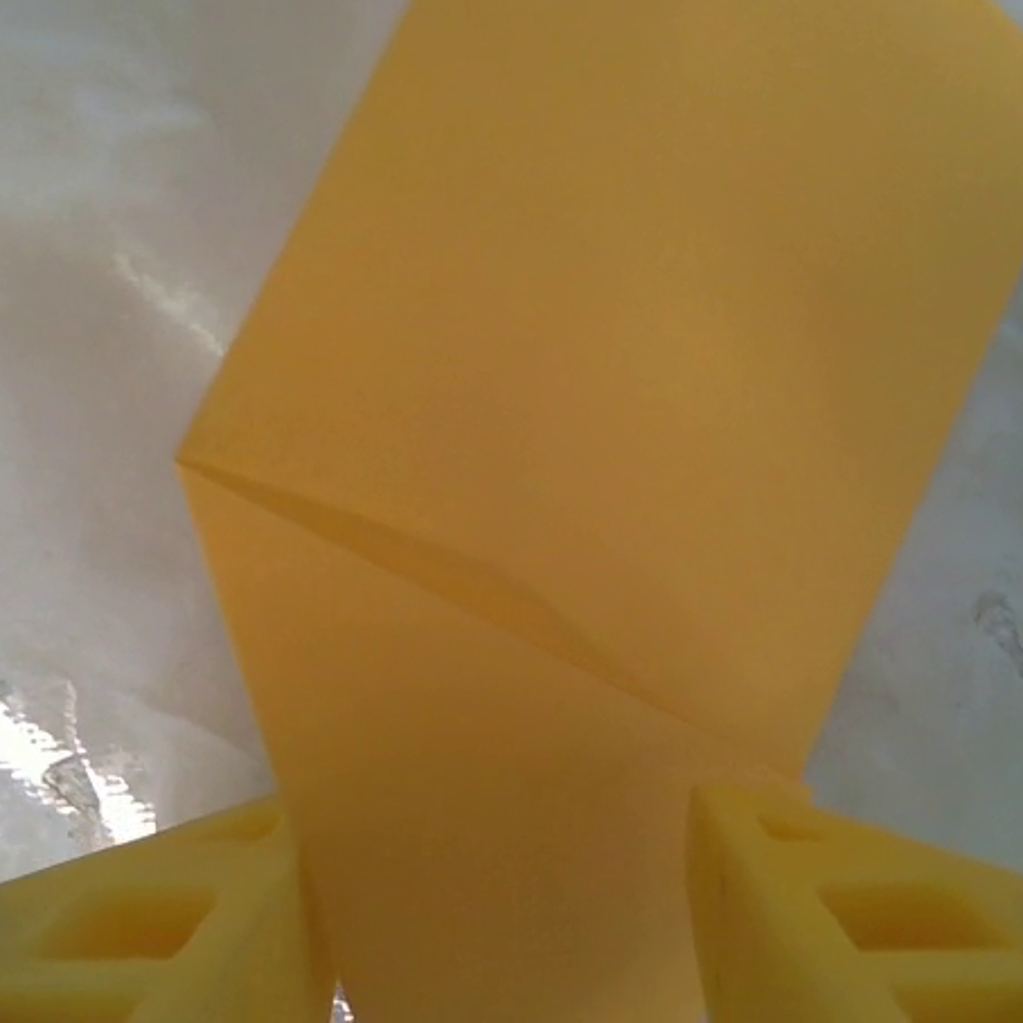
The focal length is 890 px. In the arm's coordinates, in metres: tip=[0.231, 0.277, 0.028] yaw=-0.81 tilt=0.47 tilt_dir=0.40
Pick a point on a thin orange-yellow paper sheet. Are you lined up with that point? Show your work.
Thin orange-yellow paper sheet: pixel (564, 447)
Going straight down, the gripper lands at: (506, 793)
Offset right in the image ≈ 0.010 m
Offset up in the image ≈ 0.041 m
Image right, in the arm's axes = (cos(yaw), sin(yaw)) = (cos(-0.81), sin(-0.81)) = (0.689, -0.724)
Image up, in the arm's axes = (-sin(yaw), cos(yaw)) = (0.724, 0.689)
Move = offset right · image right + offset up · image up = 0.010 · (0.689, -0.724) + 0.041 · (0.724, 0.689) = (0.037, 0.021) m
New position = tip + move = (0.231, 0.277) + (0.037, 0.021) = (0.268, 0.298) m
Distance to move = √(0.037² + 0.021²) = 0.043 m
Lined up (within 0.02 m)? 0.043 ≥ 0.02, so no
